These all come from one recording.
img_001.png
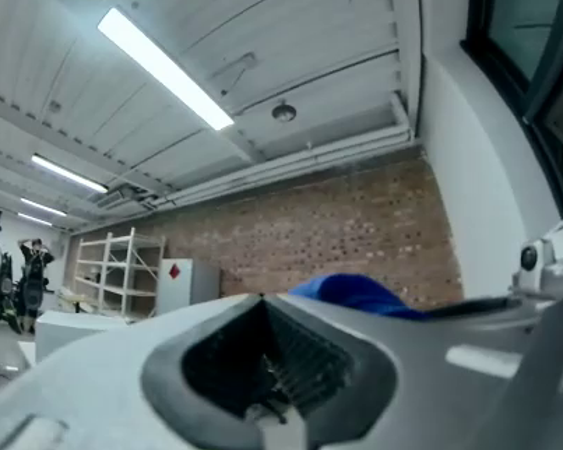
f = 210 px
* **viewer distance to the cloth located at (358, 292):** 0.13 m.
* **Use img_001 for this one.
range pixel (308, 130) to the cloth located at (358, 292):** 2.37 m.
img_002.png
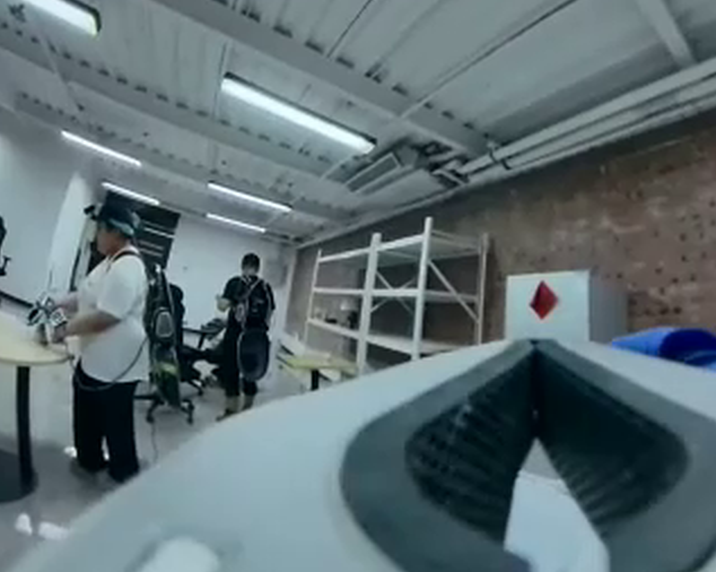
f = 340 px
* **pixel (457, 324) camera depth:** 3.05 m.
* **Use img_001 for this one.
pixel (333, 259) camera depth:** 2.15 m.
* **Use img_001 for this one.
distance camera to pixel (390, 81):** 1.57 m.
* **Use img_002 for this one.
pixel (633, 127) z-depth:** 1.45 m.
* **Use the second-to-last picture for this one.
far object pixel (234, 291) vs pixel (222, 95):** Pixel (234, 291).
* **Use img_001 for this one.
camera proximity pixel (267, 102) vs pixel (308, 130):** Pixel (267, 102).
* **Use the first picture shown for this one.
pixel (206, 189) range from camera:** 2.67 m.
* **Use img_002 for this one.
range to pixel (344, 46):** 1.99 m.
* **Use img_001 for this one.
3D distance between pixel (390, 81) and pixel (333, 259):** 1.79 m.
